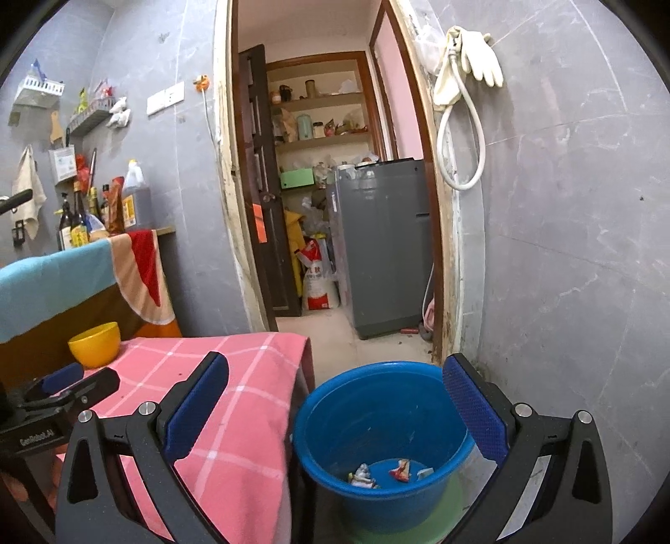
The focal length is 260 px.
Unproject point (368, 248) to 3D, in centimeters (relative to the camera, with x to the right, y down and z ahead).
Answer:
(16.9, -14.1, 118.7)

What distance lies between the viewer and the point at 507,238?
65.1cm

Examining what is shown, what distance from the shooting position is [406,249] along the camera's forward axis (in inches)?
47.21

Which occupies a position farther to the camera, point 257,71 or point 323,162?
point 323,162

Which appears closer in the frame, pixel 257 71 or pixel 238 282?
pixel 238 282

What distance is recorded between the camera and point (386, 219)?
1157 mm

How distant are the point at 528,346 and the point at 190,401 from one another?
824 millimetres

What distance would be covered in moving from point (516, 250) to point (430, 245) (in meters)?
0.60

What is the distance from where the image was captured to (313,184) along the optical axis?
5.965ft

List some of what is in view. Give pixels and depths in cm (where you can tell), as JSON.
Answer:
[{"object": "green mat", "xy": [450, 509]}, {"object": "blue bucket", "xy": [318, 444], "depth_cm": 36.2}]

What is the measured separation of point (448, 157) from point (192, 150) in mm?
857

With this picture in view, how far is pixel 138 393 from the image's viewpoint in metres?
0.29

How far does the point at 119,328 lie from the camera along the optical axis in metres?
0.49

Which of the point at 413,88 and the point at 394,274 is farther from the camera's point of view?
the point at 394,274

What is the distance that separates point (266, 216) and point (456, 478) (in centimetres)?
160.1

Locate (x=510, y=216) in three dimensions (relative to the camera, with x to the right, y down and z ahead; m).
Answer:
(0.526, -0.186, 0.611)

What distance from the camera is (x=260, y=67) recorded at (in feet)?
4.23

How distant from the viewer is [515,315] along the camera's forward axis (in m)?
0.65
